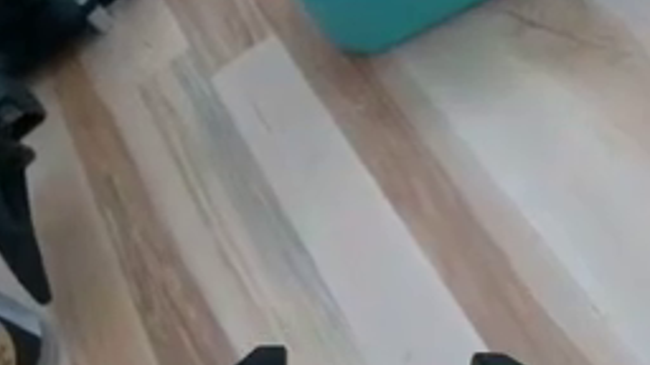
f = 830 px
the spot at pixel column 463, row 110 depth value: 39 centimeters
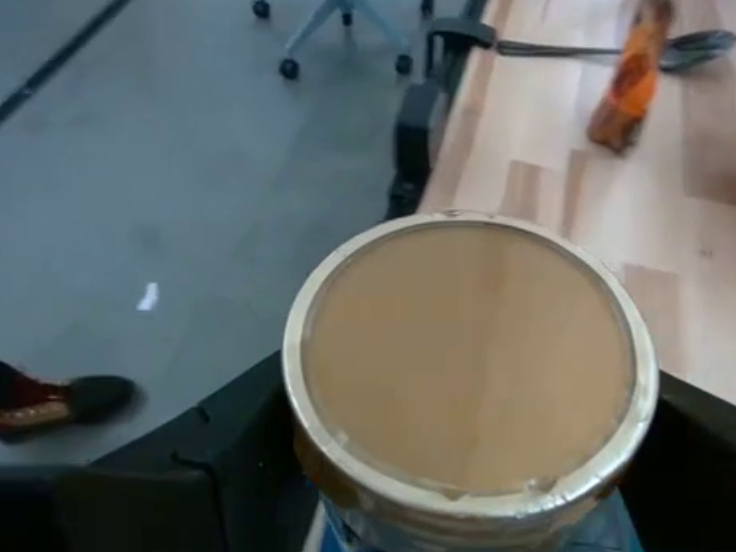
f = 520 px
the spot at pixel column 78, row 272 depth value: 139 centimeters
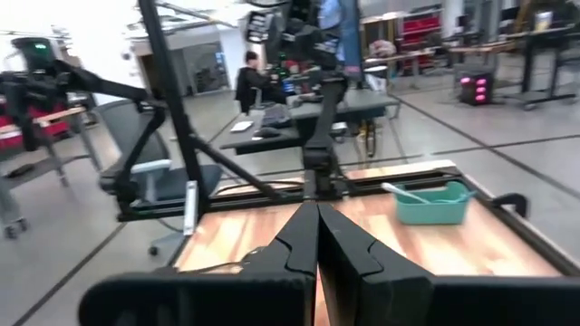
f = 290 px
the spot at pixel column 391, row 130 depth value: 405 centimeters
